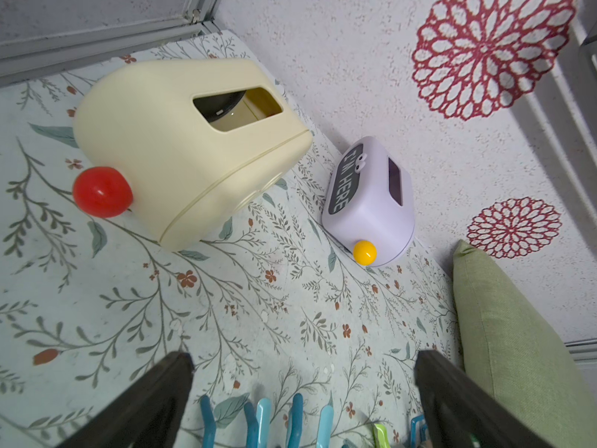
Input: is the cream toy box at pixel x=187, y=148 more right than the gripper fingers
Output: no
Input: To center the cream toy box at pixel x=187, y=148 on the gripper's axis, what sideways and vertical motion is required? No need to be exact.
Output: Move 8 centimeters left and 6 centimeters up.
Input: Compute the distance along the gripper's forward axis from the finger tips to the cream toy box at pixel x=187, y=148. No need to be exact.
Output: Still 10 centimeters.
